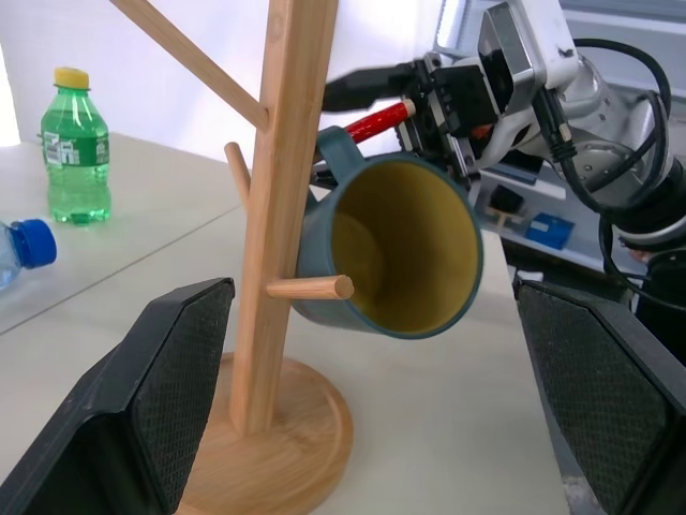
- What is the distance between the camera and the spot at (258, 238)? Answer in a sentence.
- Seen from the camera, the spot at (258, 238) lies at a depth of 20.0 cm.
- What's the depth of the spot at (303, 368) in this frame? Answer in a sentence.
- The range from the camera to the spot at (303, 368) is 31.7 cm.
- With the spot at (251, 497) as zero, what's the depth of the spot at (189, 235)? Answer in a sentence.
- The distance from the camera to the spot at (189, 235) exceeds that to the spot at (251, 497) by 29.1 cm.
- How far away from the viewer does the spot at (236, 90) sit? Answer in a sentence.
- From where the picture was taken, the spot at (236, 90) is about 17.4 cm away.
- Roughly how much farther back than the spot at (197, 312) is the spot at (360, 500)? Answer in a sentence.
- The front-to-back separation from the spot at (197, 312) back to the spot at (360, 500) is 15.9 cm.
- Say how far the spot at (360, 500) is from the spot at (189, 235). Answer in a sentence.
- The estimated distance from the spot at (189, 235) to the spot at (360, 500) is 37.4 cm.
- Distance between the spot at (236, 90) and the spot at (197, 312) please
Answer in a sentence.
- The real-world distance between the spot at (236, 90) and the spot at (197, 312) is approximately 12.4 cm.
